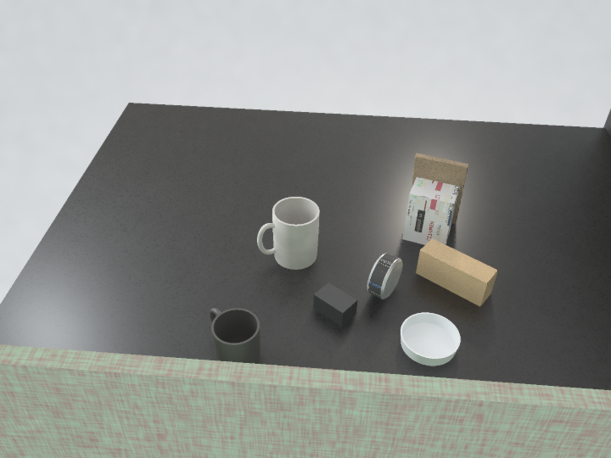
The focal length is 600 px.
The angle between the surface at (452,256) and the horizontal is 0 deg.
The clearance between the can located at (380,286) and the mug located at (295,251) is 13.7 cm.
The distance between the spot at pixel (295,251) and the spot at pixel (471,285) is 34.3 cm.
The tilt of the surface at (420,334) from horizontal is 0 deg.
